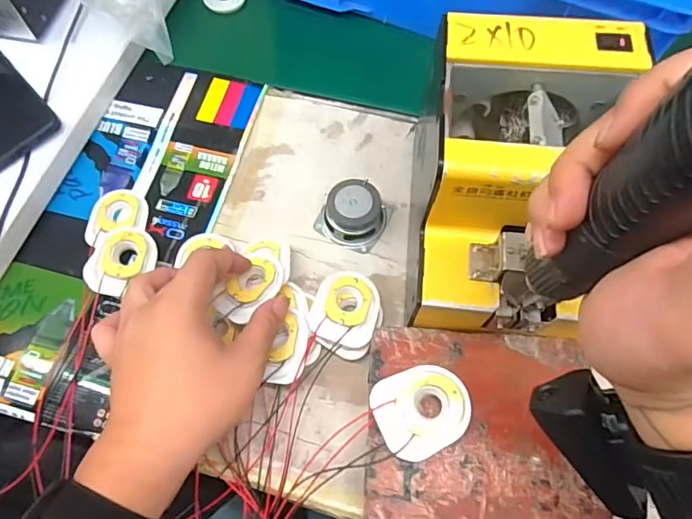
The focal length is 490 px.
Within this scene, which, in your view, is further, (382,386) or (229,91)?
(229,91)

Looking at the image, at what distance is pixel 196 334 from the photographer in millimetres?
293

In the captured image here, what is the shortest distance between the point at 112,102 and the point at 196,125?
0.091 m

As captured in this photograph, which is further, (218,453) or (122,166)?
(122,166)

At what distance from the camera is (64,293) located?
391 millimetres

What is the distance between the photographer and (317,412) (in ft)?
1.176

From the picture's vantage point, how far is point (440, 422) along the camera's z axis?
0.301 metres

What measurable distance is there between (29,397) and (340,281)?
0.251m

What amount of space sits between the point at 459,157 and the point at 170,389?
8.15 inches

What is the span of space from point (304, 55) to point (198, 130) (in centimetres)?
20.8

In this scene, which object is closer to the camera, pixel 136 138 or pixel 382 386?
pixel 382 386

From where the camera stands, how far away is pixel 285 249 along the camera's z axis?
1.301 feet

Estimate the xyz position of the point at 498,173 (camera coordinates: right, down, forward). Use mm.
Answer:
(83, -47, 275)

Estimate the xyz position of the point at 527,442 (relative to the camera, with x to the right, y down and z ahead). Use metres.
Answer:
(0.114, 0.115, 0.315)

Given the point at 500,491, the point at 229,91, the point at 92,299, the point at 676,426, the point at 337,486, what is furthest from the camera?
the point at 229,91

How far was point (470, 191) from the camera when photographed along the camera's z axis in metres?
0.288

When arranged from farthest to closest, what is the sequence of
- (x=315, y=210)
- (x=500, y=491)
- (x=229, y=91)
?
1. (x=229, y=91)
2. (x=315, y=210)
3. (x=500, y=491)

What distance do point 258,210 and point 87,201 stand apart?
0.160m

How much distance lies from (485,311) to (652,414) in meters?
0.126

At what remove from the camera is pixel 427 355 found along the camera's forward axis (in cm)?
33.7

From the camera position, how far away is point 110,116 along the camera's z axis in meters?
0.470

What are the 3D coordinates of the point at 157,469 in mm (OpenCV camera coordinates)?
(-100, 112, 255)

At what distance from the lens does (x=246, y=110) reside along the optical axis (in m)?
0.468
